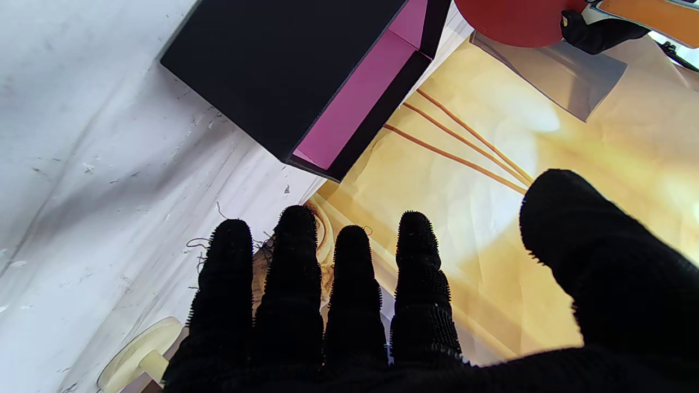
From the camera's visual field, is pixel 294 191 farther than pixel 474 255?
No

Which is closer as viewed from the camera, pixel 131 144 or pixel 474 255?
pixel 131 144

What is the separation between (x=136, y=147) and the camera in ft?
0.499

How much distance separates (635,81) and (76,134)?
1.251 meters

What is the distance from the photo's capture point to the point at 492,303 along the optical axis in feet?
1.808

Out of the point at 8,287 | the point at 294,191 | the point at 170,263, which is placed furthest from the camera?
the point at 294,191

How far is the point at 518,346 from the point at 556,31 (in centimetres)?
49.5

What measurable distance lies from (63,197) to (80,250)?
0.045 metres

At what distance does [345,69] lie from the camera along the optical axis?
0.381ft

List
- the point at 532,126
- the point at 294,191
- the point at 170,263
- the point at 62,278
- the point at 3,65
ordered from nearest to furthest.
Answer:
the point at 3,65, the point at 62,278, the point at 170,263, the point at 294,191, the point at 532,126

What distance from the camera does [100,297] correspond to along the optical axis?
0.209 meters

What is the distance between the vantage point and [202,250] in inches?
11.78

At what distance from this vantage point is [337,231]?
575mm

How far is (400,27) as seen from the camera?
0.215 metres

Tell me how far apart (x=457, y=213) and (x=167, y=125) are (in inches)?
22.21

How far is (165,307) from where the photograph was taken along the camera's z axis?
31.3 centimetres

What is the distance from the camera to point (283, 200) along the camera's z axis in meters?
0.410

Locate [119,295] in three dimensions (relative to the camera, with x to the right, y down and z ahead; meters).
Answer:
(-0.175, 0.076, 0.227)

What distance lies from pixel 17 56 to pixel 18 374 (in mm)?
215

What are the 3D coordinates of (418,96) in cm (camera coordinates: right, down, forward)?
(17.4, -24.7, 73.8)

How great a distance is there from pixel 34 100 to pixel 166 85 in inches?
1.99

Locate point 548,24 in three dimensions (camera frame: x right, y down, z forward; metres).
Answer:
(0.212, -0.182, 0.312)

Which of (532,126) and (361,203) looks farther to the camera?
(532,126)
